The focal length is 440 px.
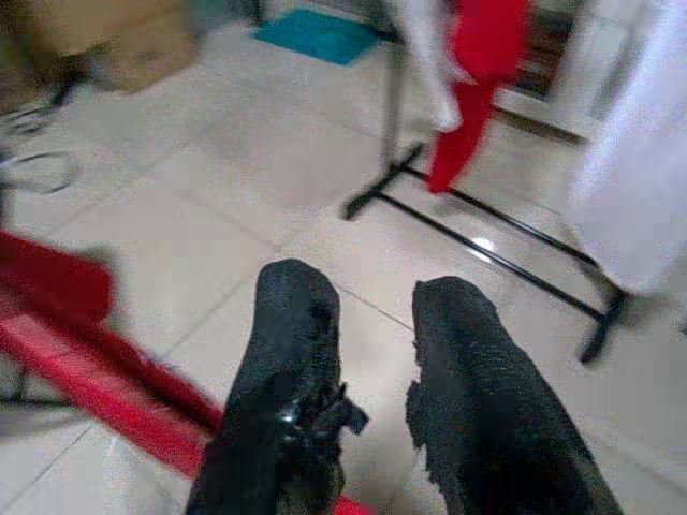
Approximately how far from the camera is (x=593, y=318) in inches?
36.97

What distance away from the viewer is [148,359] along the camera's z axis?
21.4cm

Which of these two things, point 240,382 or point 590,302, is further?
point 590,302

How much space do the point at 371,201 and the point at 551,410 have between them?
112.8 cm

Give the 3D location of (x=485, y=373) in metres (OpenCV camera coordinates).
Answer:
(0.022, 0.018, 0.064)

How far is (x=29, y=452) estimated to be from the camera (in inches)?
34.35

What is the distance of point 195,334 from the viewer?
971mm

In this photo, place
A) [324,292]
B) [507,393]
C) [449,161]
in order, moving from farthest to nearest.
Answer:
[449,161] > [324,292] > [507,393]

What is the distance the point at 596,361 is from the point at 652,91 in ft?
1.72

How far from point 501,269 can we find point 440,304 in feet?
3.33

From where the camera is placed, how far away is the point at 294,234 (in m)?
1.12

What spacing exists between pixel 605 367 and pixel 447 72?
67.4cm

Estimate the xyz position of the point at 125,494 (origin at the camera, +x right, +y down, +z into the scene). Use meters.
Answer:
(-0.403, 0.449, 0.815)

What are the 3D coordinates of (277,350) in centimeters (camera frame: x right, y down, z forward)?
(-1.0, 1.5, 6.9)

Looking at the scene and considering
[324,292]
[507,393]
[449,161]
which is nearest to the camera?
[507,393]

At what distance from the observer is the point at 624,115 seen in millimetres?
764

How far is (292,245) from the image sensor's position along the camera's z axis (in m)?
1.10

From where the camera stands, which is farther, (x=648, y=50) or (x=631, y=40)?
(x=631, y=40)

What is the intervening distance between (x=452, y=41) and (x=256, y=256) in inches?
26.29

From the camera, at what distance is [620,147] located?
787mm

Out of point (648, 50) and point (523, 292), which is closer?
point (648, 50)

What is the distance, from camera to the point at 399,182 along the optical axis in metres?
1.23
